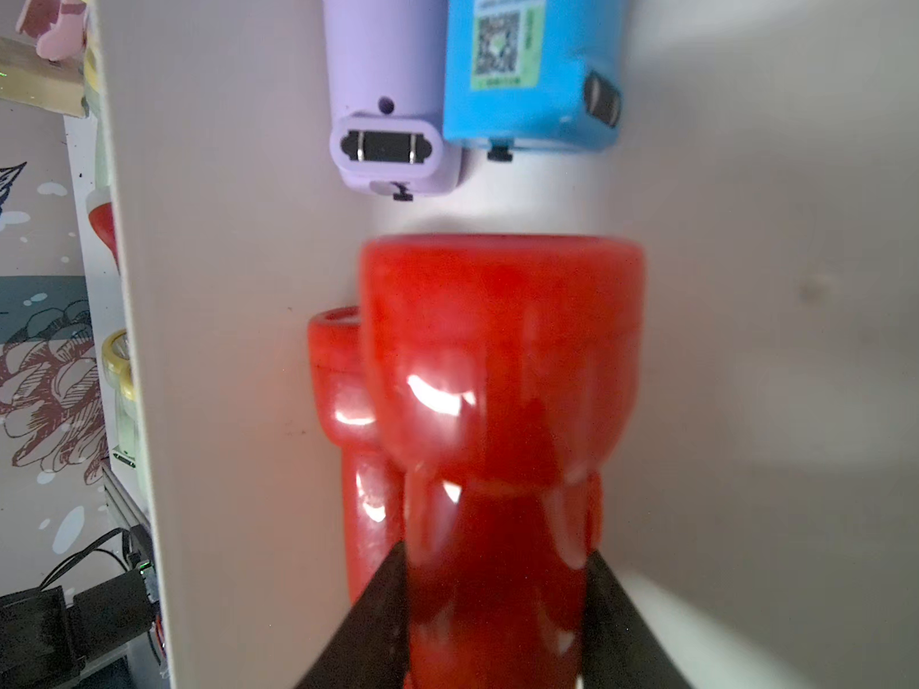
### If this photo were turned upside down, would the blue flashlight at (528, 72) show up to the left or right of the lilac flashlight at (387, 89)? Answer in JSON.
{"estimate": "left"}

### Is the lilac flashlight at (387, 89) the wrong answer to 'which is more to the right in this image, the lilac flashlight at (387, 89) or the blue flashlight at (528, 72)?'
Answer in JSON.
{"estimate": "yes"}

